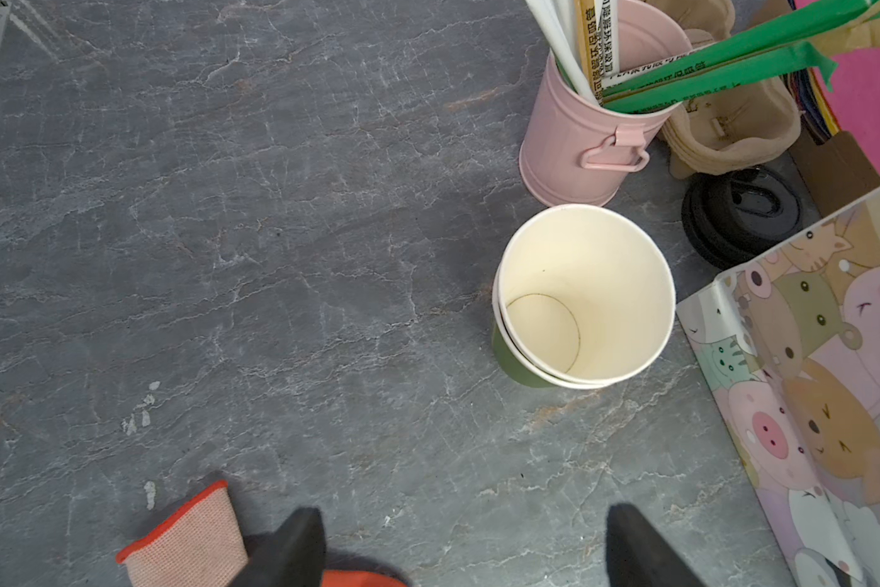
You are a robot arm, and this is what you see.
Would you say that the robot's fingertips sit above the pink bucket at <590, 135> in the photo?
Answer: No.
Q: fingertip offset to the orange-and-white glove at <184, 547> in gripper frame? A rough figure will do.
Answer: 166 millimetres left, 160 millimetres down and 104 millimetres forward, gripper frame.
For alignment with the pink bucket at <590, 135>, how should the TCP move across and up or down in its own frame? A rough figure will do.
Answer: To line the gripper up with the pink bucket at <590, 135> in its own frame, it should move 89 millimetres right and 48 millimetres up.
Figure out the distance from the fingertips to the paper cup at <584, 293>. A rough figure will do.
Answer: It measures 219 millimetres.
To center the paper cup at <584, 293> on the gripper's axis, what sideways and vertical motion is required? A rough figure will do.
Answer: In the tool frame, pointing the fingers straight at the paper cup at <584, 293> calls for a shift of 89 millimetres right and 43 millimetres down.
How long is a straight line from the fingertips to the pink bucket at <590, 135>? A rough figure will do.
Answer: Approximately 252 millimetres.
